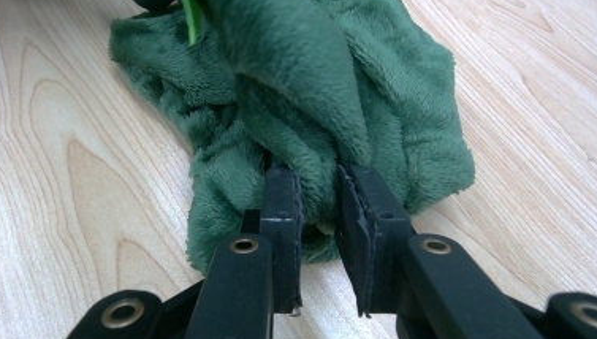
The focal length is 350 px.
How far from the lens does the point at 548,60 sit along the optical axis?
21.2 centimetres

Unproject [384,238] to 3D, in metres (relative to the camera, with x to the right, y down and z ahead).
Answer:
(0.018, 0.014, 0.072)

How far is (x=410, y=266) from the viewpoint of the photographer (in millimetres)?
66

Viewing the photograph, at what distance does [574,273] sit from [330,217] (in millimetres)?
129

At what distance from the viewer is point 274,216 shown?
75 millimetres

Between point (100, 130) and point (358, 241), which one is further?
point (100, 130)

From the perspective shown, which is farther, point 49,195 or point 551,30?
point 551,30

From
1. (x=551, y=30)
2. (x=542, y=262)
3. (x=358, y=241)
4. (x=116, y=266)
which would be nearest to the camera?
(x=358, y=241)

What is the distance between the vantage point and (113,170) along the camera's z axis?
150 millimetres

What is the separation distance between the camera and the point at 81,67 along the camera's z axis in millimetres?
175

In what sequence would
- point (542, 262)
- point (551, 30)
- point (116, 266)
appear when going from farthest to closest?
point (551, 30) → point (542, 262) → point (116, 266)

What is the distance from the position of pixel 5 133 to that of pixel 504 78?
0.857ft

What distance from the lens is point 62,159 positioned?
0.493ft

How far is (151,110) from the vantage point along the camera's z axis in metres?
0.167

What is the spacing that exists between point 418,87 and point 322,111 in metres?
0.048

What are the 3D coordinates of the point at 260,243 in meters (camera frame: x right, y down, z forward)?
(-0.008, 0.015, 0.069)

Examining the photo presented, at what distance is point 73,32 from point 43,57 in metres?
0.022

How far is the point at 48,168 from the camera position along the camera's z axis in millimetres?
148

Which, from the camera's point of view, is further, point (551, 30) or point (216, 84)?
point (551, 30)

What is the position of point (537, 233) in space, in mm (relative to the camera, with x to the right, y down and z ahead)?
(109, 29, 159)

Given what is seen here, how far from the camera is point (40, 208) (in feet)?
0.458

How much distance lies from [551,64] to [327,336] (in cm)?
20.8

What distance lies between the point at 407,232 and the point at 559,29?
237 mm
